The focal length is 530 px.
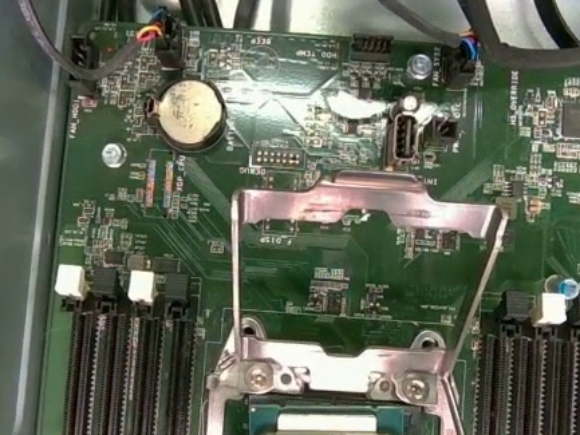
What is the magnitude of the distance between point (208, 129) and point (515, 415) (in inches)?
4.99

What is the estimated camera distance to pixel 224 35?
0.174 m

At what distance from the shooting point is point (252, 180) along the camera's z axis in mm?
168

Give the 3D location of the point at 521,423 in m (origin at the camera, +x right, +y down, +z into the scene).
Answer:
(0.069, 0.062, 0.155)

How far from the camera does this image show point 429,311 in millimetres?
163

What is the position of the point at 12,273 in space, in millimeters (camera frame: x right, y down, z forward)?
(-78, 16, 148)

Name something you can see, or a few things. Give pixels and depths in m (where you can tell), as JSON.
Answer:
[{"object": "cpu cover", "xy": [362, 204]}, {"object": "coin battery", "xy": [190, 114], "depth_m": 0.165}]

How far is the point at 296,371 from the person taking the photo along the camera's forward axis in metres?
0.154

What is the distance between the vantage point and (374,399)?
0.152 meters

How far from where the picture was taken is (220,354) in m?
0.161

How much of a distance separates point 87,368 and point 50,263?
0.115 ft

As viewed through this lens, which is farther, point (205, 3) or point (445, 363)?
point (205, 3)

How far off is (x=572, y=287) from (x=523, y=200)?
30 millimetres

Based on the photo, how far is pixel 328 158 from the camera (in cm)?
16.9

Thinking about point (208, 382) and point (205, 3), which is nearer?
point (208, 382)

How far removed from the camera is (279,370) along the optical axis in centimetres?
15.4

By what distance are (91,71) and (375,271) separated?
0.104 m
